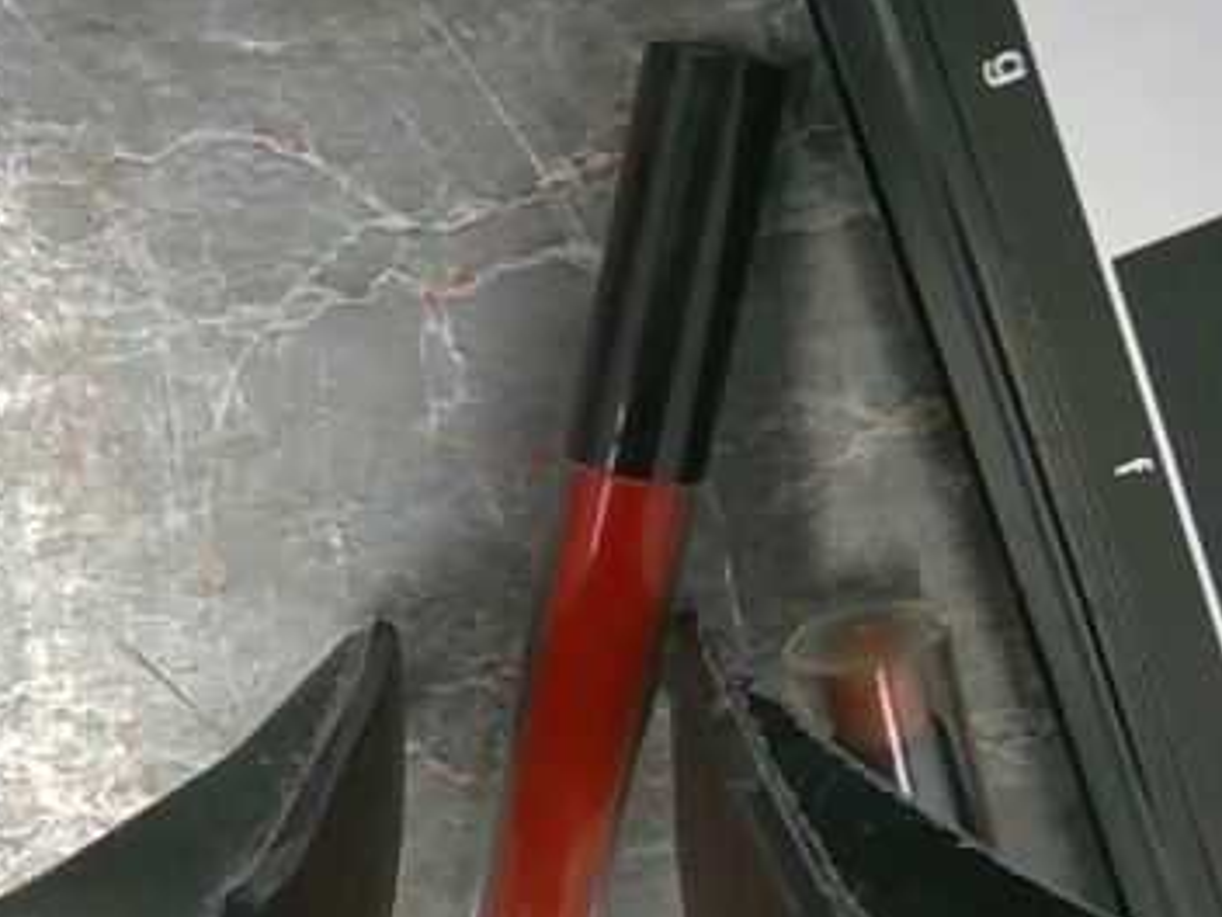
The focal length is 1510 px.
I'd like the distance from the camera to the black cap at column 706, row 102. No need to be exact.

5in or so.

